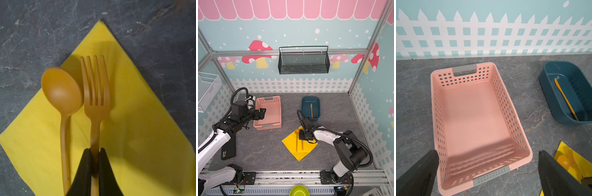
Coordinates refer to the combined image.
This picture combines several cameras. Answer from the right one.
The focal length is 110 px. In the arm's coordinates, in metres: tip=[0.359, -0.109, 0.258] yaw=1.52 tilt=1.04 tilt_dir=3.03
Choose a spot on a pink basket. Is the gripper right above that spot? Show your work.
Pink basket: at (505, 101)
Going straight down, the gripper lands at: (476, 166)
Gap right in the picture ~ 0.080 m
Gap up in the picture ~ 0.160 m
Picture right, in the arm's axes = (cos(yaw), sin(yaw)) = (cos(1.52), sin(1.52)) = (0.051, 0.999)
Picture up, in the arm's axes = (-sin(yaw), cos(yaw)) = (-0.999, 0.051)
Move = gap right * picture right + gap up * picture up = 0.080 * (0.051, 0.999) + 0.160 * (-0.999, 0.051) = (-0.156, 0.088) m
New position = tip + move = (0.359, -0.109) + (-0.156, 0.088) = (0.203, -0.021) m
Length of the move = sqrt((-0.156)**2 + 0.088**2) = 0.179 m
Lined up (within 0.02 m)? 0.179 >= 0.02, so no
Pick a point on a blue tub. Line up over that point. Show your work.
Blue tub: at (543, 79)
Going straight down, the gripper lands at: (476, 166)
Gap right in the picture ~ 0.251 m
Gap up in the picture ~ 0.275 m
Picture right, in the arm's axes = (cos(yaw), sin(yaw)) = (cos(1.52), sin(1.52)) = (0.051, 0.999)
Picture up, in the arm's axes = (-sin(yaw), cos(yaw)) = (-0.999, 0.051)
Move = gap right * picture right + gap up * picture up = 0.251 * (0.051, 0.999) + 0.275 * (-0.999, 0.051) = (-0.262, 0.265) m
New position = tip + move = (0.359, -0.109) + (-0.262, 0.265) = (0.097, 0.156) m
Length of the move = sqrt((-0.262)**2 + 0.265**2) = 0.373 m
Lined up before the move (within 0.02 m)? 0.373 >= 0.02, so no
